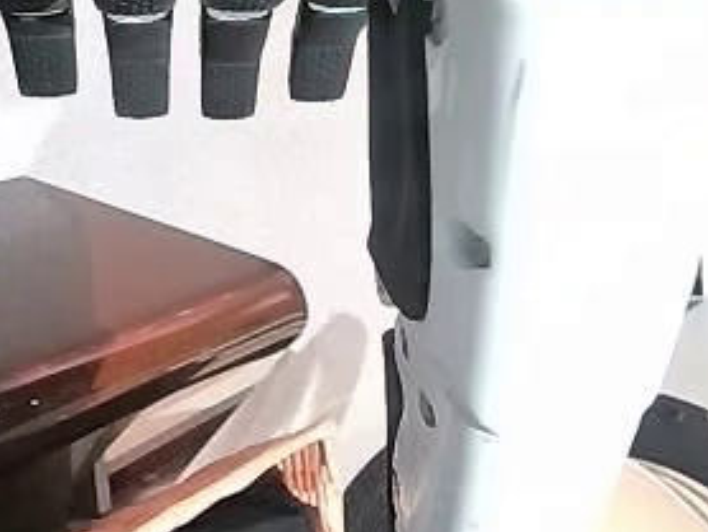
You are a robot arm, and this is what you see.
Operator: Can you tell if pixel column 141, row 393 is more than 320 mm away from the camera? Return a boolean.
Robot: true
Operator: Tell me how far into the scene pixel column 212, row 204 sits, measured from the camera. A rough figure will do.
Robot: roughly 907 mm
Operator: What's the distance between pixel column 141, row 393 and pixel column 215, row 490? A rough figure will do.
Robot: roughly 62 mm
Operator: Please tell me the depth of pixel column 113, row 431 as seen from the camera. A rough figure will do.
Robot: roughly 429 mm
